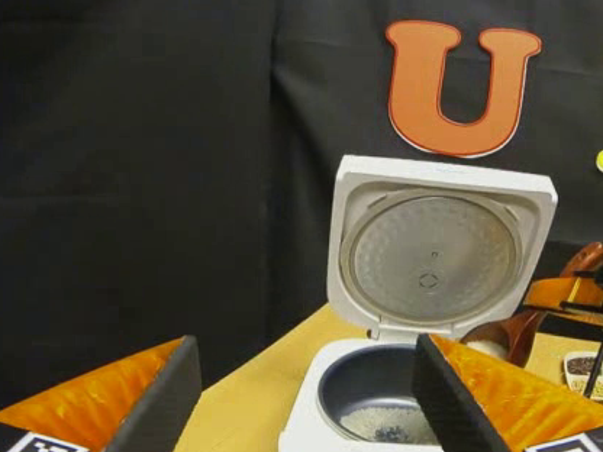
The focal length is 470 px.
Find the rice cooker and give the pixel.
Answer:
(386,442)

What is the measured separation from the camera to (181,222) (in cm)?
86.6

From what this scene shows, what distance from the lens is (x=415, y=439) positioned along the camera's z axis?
477 mm

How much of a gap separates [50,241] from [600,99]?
1002 mm

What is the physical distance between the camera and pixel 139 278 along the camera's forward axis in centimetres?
83.1

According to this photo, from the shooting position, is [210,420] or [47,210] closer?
[210,420]

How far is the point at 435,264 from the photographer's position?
47.8 centimetres

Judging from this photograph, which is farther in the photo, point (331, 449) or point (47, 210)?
point (47, 210)

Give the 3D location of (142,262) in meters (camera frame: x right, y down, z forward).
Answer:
(-0.293, 0.086, 0.828)

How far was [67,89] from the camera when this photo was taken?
629 mm

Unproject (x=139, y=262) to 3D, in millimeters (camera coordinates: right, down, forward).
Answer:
(-297, 86, 823)

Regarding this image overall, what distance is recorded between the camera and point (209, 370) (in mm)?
1017

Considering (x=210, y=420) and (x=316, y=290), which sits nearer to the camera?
(x=210, y=420)

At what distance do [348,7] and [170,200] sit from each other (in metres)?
0.573

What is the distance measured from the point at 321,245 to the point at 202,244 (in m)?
0.262

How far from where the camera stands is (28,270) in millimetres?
666

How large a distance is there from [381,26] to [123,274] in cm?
74.7

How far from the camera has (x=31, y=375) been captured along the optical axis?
704 mm
